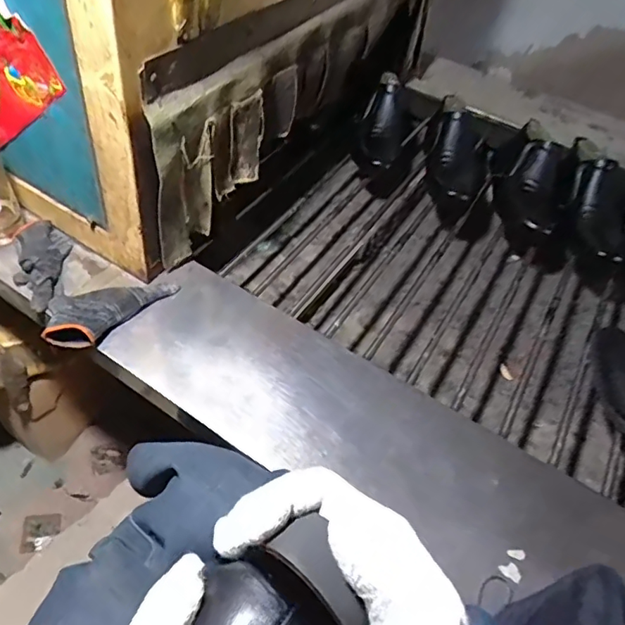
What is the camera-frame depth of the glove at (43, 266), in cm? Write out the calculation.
Opposite edges: (61, 231), (31, 308)
Actual size across the line of sight ≈ 11.9 cm
Size in pixels = √((61 - 31)² + (308 - 231)²) = 83 px
Focal length ≈ 520 px
Distance = focal length · actual size / size in pixels = 520 · 11.9 / 83 = 74.6 cm
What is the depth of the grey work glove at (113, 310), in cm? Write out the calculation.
Opposite edges: (46, 309), (178, 291)
Actual size across the line of sight ≈ 18.0 cm
Size in pixels = √((178 - 46)² + (309 - 291)²) = 133 px
Distance = focal length · actual size / size in pixels = 520 · 18.0 / 133 = 70.4 cm
